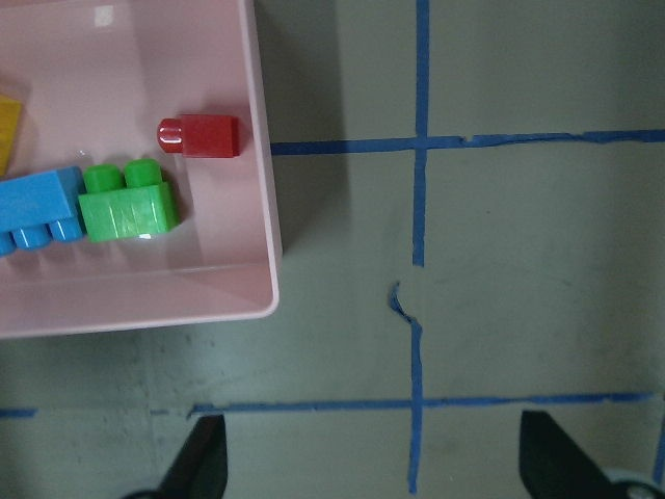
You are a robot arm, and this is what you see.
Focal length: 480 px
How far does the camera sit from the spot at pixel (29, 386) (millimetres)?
449 millimetres
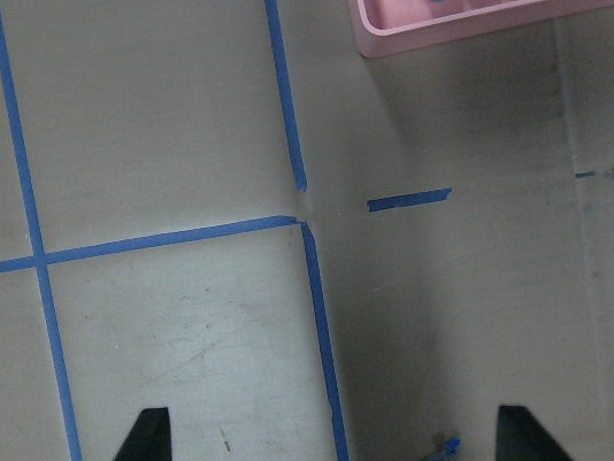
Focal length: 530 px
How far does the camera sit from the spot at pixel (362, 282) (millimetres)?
475 millimetres
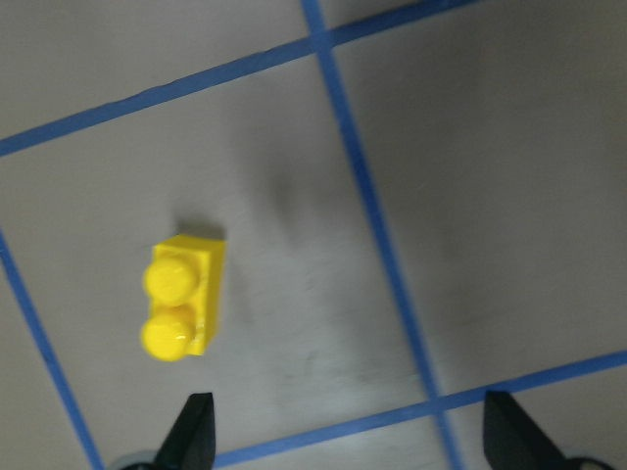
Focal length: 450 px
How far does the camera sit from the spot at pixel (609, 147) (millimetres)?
263 millimetres
